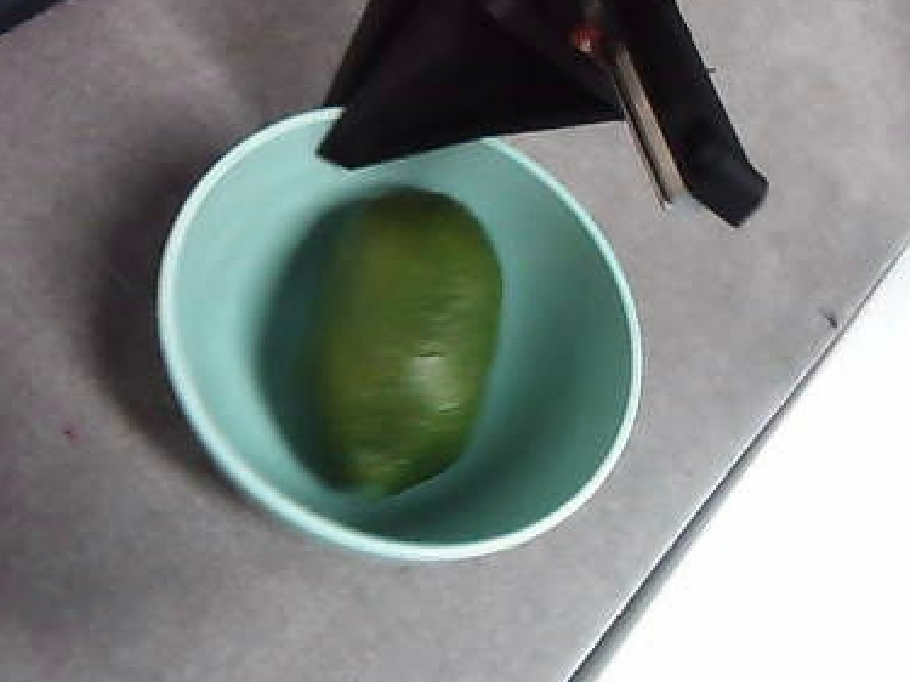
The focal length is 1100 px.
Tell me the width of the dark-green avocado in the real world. 4.7 centimetres
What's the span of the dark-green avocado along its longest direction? 8.2 centimetres
